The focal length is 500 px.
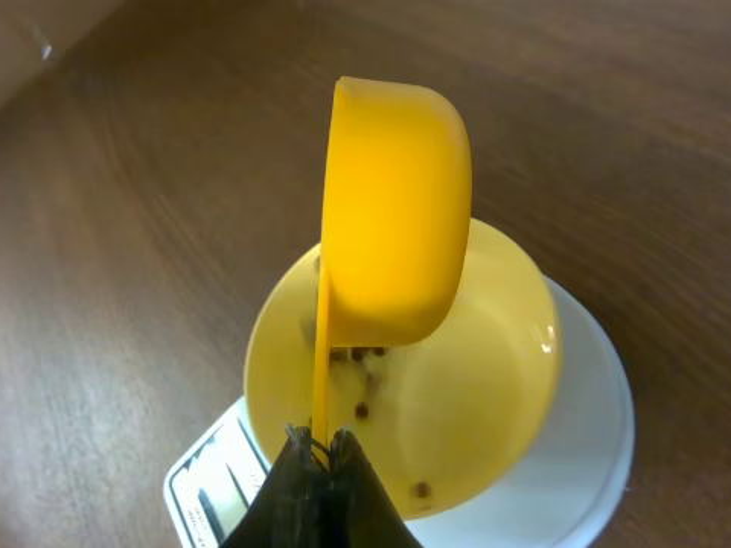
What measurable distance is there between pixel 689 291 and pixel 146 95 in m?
0.554

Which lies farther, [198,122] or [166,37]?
[166,37]

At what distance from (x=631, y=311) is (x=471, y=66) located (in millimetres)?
222

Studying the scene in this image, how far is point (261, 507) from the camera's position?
6.3cm

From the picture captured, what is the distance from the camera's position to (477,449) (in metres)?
0.193

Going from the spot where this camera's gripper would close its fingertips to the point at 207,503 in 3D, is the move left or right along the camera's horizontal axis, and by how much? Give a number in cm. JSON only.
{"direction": "left", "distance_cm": 7.4}

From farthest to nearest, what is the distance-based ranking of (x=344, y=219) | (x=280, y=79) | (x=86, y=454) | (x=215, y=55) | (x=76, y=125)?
(x=76, y=125)
(x=215, y=55)
(x=280, y=79)
(x=86, y=454)
(x=344, y=219)

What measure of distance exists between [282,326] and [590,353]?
0.126 meters

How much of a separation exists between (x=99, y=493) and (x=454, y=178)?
30.8 centimetres

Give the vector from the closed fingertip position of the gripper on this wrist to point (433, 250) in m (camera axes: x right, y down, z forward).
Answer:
(0.021, -0.040, 0.012)

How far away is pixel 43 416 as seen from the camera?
0.348 meters

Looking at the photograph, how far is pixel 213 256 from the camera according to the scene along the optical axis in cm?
36.9

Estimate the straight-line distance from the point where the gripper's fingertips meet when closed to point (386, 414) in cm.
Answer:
12.4

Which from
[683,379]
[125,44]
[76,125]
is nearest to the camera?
[683,379]

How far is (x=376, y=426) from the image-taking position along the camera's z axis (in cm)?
21.3

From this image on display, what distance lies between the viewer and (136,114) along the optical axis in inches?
21.09

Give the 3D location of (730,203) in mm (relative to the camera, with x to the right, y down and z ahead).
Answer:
(178, -35, 254)

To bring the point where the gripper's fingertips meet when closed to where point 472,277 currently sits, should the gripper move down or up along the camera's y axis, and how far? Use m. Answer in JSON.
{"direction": "up", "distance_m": 0.033}

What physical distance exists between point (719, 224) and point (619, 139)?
0.075 meters

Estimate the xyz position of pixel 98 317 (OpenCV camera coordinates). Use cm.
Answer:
(-21.5, 3.5, 38.2)

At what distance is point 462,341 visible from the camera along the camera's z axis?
218 mm

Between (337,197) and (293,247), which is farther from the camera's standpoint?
(293,247)

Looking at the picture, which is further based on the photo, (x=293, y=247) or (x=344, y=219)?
(x=293, y=247)

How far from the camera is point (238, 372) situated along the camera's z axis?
1.003ft

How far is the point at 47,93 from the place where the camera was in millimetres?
678

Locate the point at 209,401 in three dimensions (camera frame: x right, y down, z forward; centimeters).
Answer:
(-9.7, 7.9, 30.2)

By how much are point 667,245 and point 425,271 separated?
20.1 centimetres
